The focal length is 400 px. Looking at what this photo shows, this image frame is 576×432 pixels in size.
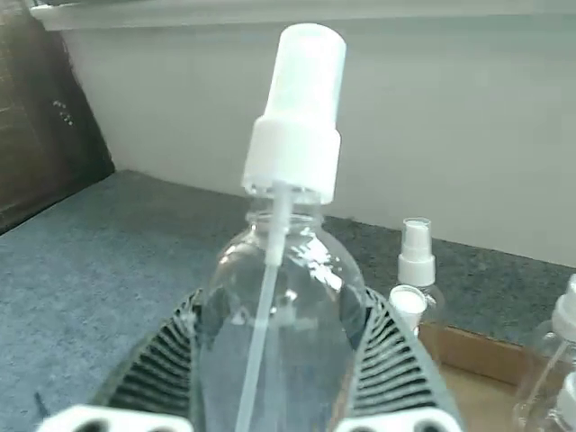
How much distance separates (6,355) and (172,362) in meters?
0.397

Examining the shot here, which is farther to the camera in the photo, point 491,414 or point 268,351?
point 491,414

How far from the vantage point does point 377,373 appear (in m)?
0.103

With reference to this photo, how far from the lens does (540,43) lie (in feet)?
1.046

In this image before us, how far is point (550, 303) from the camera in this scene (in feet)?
1.210

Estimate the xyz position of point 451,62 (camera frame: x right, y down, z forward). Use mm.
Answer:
(135, -136, 360)

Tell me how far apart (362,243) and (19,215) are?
1.690 ft

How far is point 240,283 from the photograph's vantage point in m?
0.115

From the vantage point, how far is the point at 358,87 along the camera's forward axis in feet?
1.368

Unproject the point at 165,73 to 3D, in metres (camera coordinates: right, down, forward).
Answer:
(-0.175, -0.188, 0.535)

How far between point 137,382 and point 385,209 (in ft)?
1.366

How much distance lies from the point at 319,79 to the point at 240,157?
43.2cm

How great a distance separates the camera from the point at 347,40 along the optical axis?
15.57 inches

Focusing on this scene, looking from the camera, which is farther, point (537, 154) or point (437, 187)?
point (437, 187)

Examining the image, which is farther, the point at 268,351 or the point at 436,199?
the point at 436,199

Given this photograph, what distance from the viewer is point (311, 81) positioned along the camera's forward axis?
0.132 m

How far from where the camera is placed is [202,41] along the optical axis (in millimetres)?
477
